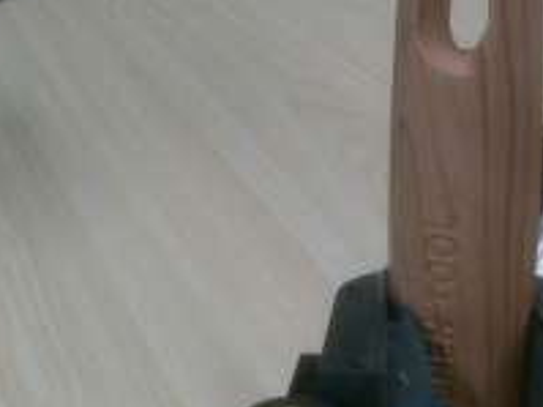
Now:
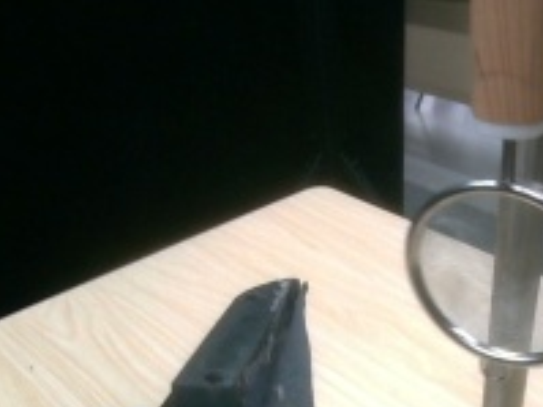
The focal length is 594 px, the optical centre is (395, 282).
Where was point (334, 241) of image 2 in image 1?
out of view
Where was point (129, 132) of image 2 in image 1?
out of view
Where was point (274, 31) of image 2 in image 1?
out of view
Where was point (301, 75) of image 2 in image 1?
out of view
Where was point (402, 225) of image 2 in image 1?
out of view
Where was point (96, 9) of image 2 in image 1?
out of view
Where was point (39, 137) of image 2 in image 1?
out of view
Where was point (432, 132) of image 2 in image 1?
out of view
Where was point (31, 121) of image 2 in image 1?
out of view
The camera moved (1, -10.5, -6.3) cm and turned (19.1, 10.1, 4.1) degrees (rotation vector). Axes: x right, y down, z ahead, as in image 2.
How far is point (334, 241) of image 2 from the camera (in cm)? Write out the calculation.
Match in image 1: out of view, so can't triangulate
Depth ≈ 63.9 cm
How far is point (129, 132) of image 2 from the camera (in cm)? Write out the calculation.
Match in image 1: out of view, so can't triangulate
Depth ≈ 93.6 cm
